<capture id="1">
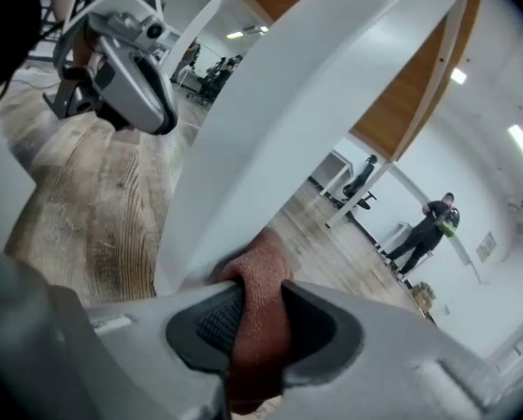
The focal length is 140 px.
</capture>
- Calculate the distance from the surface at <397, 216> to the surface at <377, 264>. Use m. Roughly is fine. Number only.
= 1.7
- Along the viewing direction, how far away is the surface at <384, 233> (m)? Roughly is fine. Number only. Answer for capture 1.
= 2.2
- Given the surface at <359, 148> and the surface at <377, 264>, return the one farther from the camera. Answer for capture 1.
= surface at <359, 148>
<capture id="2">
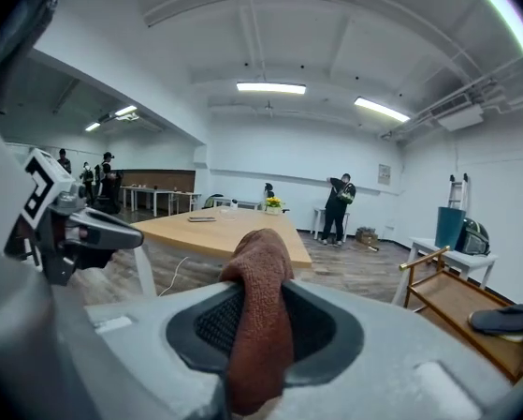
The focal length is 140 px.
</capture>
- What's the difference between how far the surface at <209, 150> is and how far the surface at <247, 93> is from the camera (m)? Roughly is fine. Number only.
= 0.8
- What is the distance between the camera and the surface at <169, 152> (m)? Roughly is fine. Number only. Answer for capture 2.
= 3.8
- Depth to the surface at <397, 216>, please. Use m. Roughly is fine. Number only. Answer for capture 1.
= 2.1
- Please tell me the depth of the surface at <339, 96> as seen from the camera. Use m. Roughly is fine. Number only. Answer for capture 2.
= 2.2
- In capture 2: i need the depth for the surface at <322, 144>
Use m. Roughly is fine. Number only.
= 3.2
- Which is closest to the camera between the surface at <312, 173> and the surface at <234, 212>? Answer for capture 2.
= surface at <234, 212>
